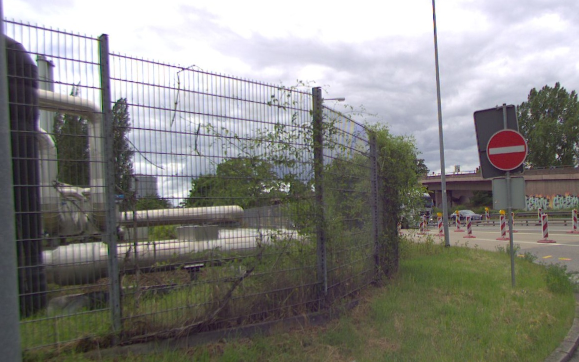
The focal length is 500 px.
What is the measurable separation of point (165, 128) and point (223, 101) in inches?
26.0

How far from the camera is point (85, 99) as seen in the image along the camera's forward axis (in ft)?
59.8

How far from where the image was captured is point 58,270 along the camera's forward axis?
40.9ft

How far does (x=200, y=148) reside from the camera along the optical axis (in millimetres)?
4772

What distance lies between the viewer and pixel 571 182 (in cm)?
5509

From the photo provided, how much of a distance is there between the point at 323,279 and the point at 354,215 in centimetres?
137

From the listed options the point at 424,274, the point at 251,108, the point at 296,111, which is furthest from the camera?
the point at 424,274

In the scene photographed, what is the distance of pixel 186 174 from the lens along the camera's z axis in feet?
16.1

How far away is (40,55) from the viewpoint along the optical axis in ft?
13.7

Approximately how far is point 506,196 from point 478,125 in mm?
65298

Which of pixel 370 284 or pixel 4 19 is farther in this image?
pixel 370 284

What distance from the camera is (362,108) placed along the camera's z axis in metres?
5.73

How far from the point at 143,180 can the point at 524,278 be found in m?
7.81

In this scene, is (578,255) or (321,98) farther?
(578,255)

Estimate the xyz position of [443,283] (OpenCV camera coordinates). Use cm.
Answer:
(269, 173, 835)

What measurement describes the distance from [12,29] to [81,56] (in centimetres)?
184

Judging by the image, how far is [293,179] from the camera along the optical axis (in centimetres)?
569

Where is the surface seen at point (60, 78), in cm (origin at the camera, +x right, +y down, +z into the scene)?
(-181, -78, 429)

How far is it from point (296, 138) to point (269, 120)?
499 mm

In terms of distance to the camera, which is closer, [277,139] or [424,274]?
[277,139]

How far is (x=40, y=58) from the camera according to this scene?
13.8 ft

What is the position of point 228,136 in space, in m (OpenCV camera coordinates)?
(-0.60, -0.43, 5.16)

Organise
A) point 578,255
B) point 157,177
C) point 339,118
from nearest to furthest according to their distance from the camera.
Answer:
point 157,177
point 339,118
point 578,255
